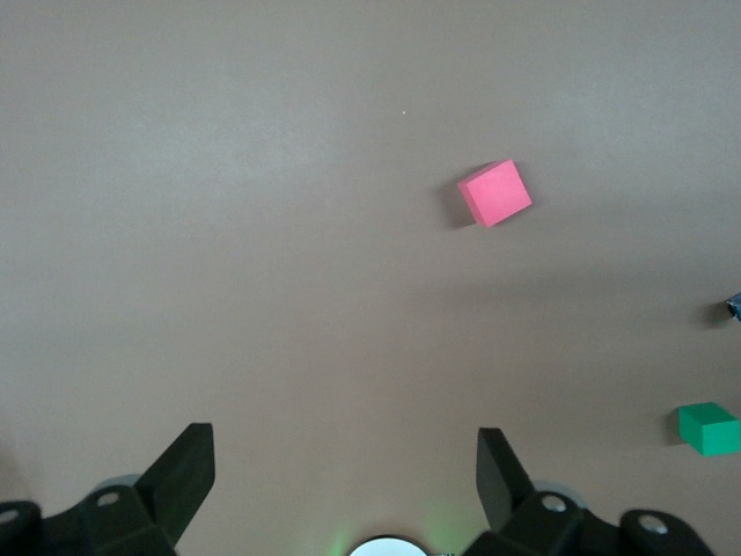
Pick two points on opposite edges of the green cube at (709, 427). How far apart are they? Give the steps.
True span ≈ 6.8 cm
Edge pixels: (706, 403), (713, 454)
Span in the image = √((713 - 706)² + (454 - 403)²) = 51 px
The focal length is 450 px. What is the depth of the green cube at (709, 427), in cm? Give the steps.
Distance = focal length × true span / span in the image = 450 × 6.8 / 51 = 60.0 cm
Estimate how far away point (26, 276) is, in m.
0.62
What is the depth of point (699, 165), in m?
0.57
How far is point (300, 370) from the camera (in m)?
0.65
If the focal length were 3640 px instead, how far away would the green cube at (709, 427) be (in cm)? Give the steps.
Distance = focal length × true span / span in the image = 3640 × 6.8 / 51 = 485.3 cm
